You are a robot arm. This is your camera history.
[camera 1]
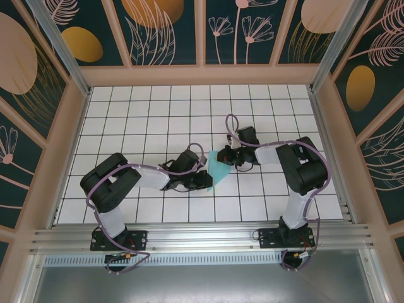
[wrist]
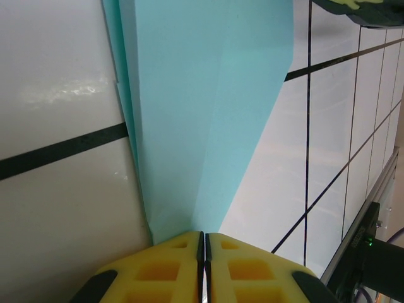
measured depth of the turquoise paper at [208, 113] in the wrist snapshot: 9.1 cm
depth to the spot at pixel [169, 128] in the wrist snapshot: 7.9 cm
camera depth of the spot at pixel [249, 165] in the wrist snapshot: 11.7 cm
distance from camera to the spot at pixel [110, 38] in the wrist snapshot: 6.2 cm
